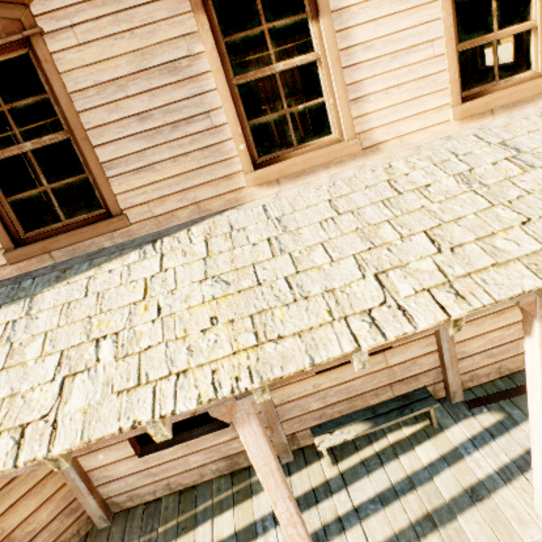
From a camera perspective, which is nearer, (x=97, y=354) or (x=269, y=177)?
(x=97, y=354)

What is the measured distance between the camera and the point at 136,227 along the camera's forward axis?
4.44 metres

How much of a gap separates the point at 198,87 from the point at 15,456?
338 cm

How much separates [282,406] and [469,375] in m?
2.68

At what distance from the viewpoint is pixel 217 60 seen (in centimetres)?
399

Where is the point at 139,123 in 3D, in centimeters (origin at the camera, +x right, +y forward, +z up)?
(-126, 411, 141)

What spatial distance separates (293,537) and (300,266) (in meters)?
2.39

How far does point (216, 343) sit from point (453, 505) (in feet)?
11.4

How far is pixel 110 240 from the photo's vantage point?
445 cm

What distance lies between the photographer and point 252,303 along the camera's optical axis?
3225mm

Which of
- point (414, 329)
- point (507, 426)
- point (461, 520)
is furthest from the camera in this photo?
point (507, 426)

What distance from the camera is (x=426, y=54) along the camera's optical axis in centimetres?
425

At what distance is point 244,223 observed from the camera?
4.19m

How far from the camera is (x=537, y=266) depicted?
2793 mm

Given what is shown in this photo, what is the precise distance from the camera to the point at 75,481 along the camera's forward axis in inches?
207

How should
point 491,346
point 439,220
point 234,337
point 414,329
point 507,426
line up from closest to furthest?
point 414,329, point 234,337, point 439,220, point 507,426, point 491,346

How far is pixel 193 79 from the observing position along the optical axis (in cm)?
404

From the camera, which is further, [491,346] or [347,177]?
[491,346]

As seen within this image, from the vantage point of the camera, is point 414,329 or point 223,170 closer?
point 414,329

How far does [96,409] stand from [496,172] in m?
3.82

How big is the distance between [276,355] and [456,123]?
11.2 feet

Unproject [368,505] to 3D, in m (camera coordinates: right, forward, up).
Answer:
(1.13, 4.74, -2.71)

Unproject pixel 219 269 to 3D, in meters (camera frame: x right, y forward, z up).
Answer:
(-0.45, 3.68, 0.01)
